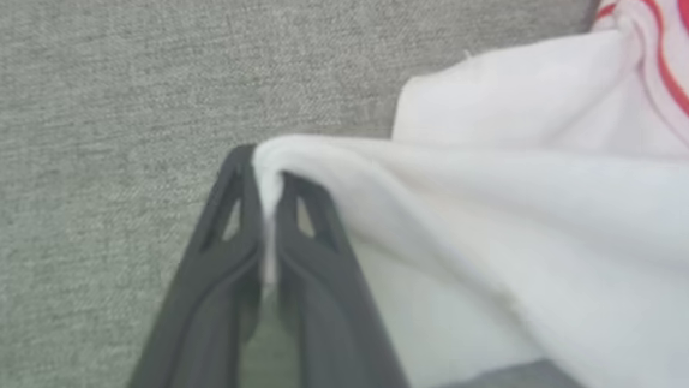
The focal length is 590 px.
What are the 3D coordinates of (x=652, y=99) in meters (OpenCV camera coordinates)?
(0.064, -0.020, 0.127)

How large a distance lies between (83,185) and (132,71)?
0.094ft

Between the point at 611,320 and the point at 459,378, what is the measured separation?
2.9 centimetres

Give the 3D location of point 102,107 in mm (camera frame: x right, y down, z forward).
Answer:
(-54, -19, 126)

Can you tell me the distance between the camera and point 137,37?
13.2 centimetres

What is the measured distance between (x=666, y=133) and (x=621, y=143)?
0.011 metres

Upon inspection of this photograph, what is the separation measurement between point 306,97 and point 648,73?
7.4cm

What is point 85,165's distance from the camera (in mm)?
122

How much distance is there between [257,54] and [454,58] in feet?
0.148

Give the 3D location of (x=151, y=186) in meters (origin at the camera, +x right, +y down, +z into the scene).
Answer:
(-0.041, -0.001, 0.121)

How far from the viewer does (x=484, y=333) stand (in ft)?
0.378

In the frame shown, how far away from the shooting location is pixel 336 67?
0.431ft

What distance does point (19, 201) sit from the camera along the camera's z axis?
0.119m

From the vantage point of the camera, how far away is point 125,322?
114 millimetres

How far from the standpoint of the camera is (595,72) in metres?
0.123

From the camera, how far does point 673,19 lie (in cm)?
13.3

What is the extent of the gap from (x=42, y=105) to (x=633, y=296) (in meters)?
0.126

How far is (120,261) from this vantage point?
11.7 centimetres
